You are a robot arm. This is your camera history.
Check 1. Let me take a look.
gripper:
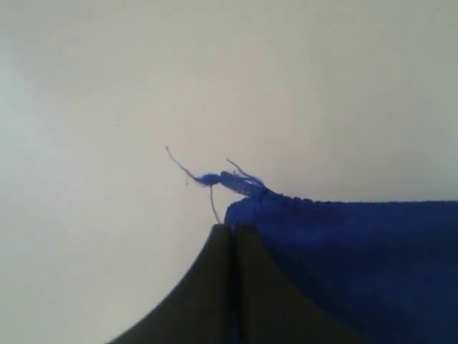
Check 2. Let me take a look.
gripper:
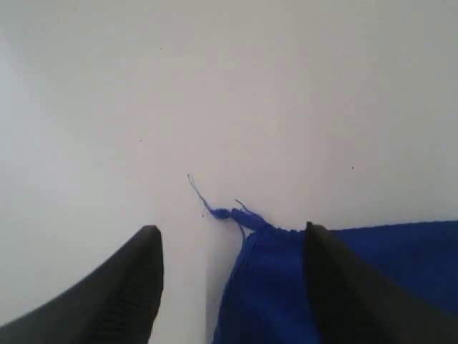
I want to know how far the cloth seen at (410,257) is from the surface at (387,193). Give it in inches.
1.3 in

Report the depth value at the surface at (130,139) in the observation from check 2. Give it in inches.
8.9 in

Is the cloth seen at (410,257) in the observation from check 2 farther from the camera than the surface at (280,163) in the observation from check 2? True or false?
False

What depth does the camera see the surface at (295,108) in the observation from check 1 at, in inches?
9.9 in

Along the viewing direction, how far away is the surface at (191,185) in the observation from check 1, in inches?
9.0 in

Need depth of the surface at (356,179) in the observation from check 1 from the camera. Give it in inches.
8.6 in

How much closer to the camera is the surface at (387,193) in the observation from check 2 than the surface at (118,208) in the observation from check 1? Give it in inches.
1.5 in

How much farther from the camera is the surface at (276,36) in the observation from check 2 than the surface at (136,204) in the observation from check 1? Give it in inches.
2.0 in

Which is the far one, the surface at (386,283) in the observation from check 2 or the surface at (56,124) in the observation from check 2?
The surface at (56,124) in the observation from check 2

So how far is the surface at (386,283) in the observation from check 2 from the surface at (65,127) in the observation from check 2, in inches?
8.6 in

